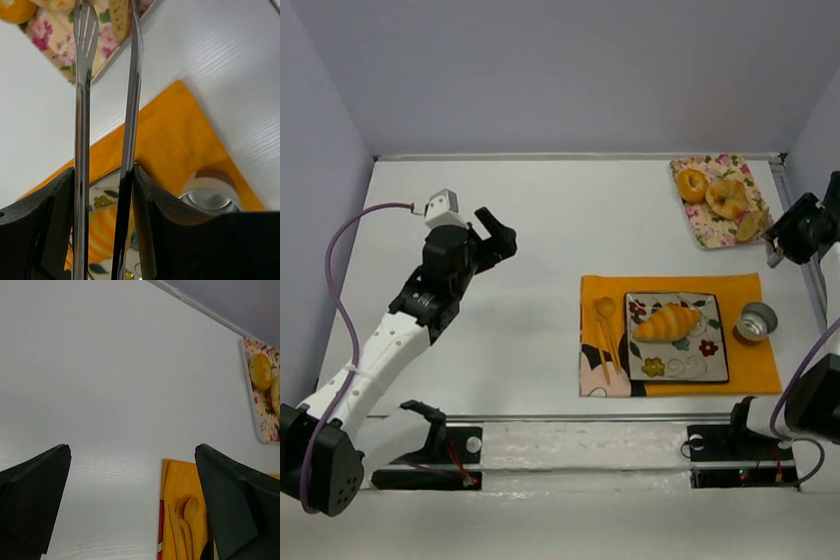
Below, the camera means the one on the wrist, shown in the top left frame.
Q: how much further does the gripper need to advance to be level with the speckled slice @ (119, 16)
Roughly is fine.
A: 21 cm ahead.
Q: For the next grasp on the speckled slice @ (119, 16), shift left or shift right?
A: Hmm, right.
